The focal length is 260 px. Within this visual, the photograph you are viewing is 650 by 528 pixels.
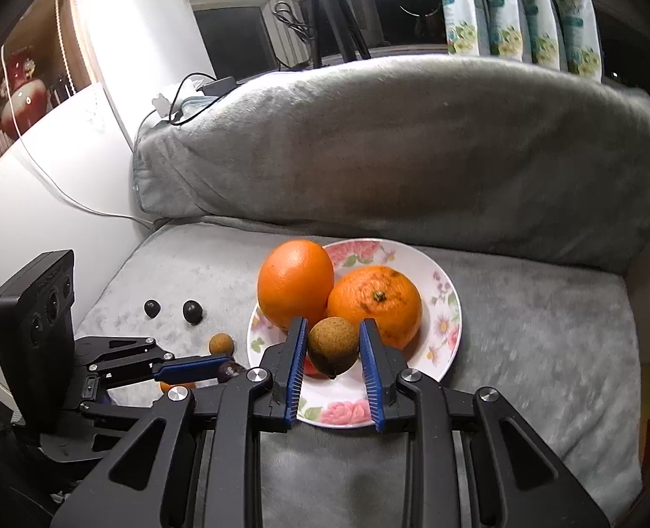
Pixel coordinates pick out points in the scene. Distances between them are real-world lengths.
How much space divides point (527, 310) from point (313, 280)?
0.198 meters

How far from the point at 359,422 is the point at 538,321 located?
181mm

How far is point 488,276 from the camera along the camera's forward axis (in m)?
0.226

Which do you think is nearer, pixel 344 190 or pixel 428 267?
pixel 428 267

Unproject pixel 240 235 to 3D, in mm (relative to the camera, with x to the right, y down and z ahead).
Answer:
(-133, -44, 394)

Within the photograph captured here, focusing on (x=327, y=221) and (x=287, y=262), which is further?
(x=327, y=221)

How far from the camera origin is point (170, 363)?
0.149 m

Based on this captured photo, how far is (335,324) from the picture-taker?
128mm

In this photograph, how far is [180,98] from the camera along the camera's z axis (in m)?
0.317

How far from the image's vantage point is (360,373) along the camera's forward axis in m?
0.198

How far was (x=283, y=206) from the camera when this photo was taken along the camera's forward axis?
32.3cm

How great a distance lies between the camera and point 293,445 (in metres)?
0.168

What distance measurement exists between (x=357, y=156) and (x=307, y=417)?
22.4 cm

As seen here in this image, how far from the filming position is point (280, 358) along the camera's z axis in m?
0.092

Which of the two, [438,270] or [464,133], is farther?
[438,270]

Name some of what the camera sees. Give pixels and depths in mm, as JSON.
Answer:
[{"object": "plate", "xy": [451, 297], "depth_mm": 194}, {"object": "brown longan", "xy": [332, 350], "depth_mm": 120}, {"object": "oranges", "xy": [374, 305], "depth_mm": 175}]

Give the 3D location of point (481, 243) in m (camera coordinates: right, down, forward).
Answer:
(0.165, -0.021, 0.241)

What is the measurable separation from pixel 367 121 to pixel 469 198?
0.119 m
